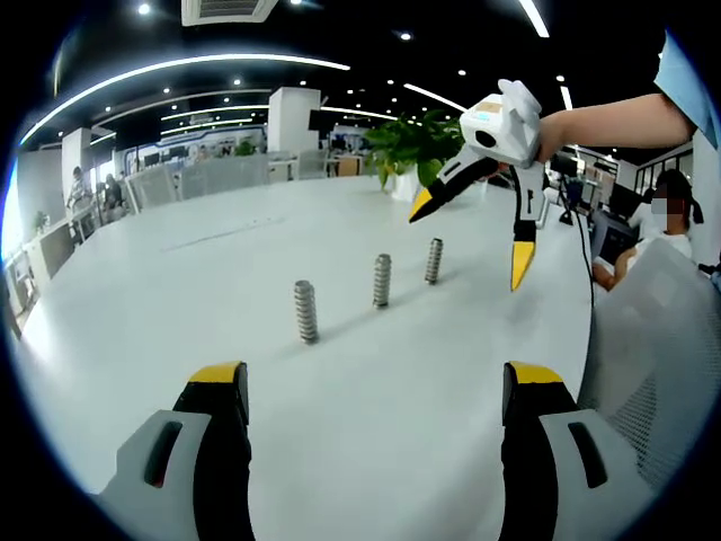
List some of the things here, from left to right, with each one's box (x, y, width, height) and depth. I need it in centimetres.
- white pillar: [267, 87, 54, 66]; 403.2 cm
- metal spring: [294, 281, 25, 63]; 17.4 cm
- gray mesh chair: [299, 150, 29, 30]; 293.6 cm
- green potted plant: [365, 110, 98, 92]; 60.8 cm
- metal spring: [373, 254, 18, 55]; 22.4 cm
- metal spring: [425, 238, 18, 47]; 27.3 cm

